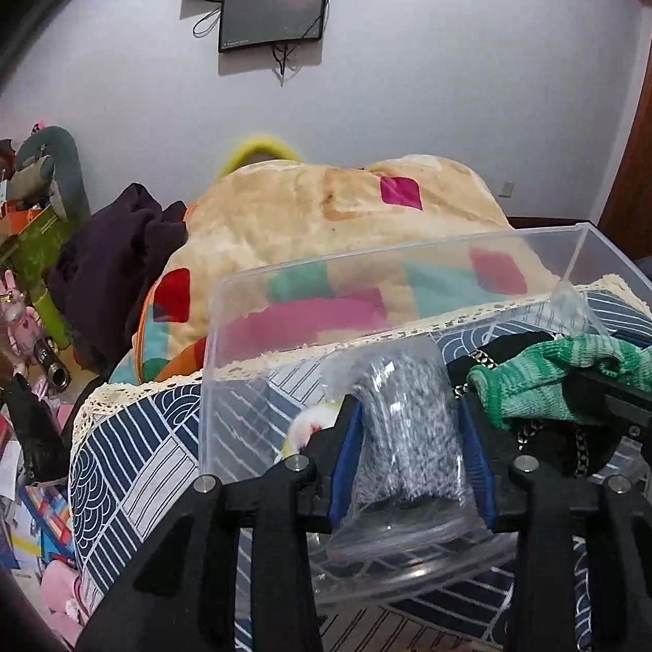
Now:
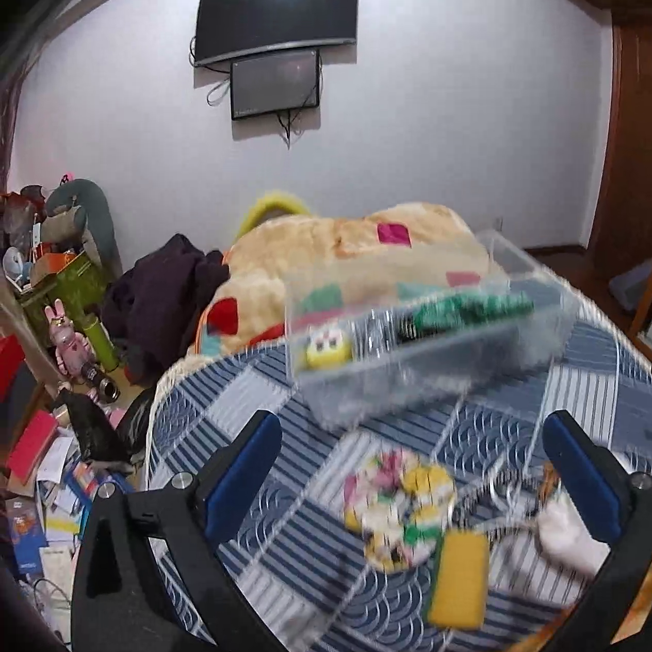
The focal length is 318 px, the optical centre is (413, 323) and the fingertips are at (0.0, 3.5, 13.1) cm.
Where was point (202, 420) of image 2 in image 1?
[117, 516]
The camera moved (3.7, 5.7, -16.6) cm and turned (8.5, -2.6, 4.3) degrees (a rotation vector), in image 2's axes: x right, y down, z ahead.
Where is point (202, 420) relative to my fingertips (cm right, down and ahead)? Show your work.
In image 1: (117, 516)
Lens distortion: too large to triangulate
Depth by eye: about 26.1 cm
Right of the camera: about -21.4 cm
Down from the camera: about 9.8 cm
Offset = (right, down, depth) - fingertips = (-21.4, 9.8, 26.1) - (0.0, 3.5, 13.1) = (-21.4, 6.3, 13.0) cm
Between the fingers? no
